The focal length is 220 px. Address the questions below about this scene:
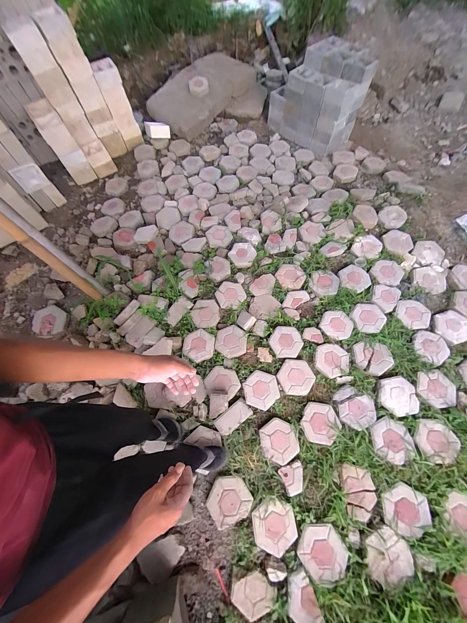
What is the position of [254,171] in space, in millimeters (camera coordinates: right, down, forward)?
(215, -1403, 2199)

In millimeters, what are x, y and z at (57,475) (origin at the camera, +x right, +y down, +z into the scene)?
(-320, 297, 398)

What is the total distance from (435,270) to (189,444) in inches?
77.27

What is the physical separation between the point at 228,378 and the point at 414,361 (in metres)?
1.118

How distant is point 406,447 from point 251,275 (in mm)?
1318

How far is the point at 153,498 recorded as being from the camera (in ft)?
1.254

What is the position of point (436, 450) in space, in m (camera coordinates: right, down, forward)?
(1.021, 0.698, 1.100)

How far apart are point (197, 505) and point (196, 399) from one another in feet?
1.594

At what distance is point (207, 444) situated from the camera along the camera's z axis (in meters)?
1.164

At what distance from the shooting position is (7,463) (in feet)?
0.786

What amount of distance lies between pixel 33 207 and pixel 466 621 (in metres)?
3.418

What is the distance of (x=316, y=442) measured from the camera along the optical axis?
1.163 meters

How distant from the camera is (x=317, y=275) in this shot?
5.242 ft

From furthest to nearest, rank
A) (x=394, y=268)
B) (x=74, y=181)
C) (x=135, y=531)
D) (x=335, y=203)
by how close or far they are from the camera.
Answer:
(x=74, y=181) → (x=335, y=203) → (x=394, y=268) → (x=135, y=531)

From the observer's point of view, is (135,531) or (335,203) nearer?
(135,531)

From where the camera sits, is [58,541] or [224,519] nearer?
[58,541]

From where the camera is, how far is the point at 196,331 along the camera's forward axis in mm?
1446

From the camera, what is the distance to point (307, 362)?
53.38 inches

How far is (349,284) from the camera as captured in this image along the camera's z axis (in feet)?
5.058

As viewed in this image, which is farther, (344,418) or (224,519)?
(344,418)

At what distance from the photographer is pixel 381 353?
1.331m

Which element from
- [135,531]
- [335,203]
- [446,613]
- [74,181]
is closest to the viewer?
[135,531]

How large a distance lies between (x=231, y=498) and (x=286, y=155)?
2908 mm
